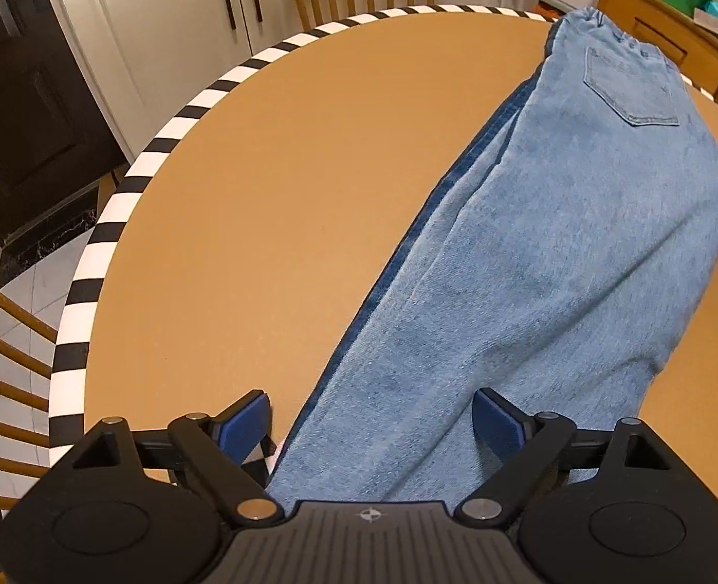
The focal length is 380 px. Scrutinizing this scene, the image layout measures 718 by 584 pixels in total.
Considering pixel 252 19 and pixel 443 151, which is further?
pixel 252 19

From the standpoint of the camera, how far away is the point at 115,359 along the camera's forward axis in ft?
0.581

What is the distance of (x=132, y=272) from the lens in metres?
0.204

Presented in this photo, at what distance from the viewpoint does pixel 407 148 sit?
0.250m

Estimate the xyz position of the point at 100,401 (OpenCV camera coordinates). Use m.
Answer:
(-0.138, 0.057, 0.165)

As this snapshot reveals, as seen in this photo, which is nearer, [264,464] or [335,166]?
[264,464]

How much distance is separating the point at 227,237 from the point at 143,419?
11.2cm

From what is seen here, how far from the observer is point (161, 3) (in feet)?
2.118

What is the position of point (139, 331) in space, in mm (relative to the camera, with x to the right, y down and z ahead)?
(-120, 21, 185)

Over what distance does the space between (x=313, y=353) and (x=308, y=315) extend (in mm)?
20

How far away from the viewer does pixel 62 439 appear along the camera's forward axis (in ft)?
0.498

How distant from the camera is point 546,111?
0.227 metres

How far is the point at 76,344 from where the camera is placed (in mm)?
180

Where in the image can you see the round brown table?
[263,203]

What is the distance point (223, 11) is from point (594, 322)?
1027 mm

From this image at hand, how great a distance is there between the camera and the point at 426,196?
0.751 ft

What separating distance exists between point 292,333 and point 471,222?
4.10 inches

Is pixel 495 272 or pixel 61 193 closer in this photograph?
pixel 495 272
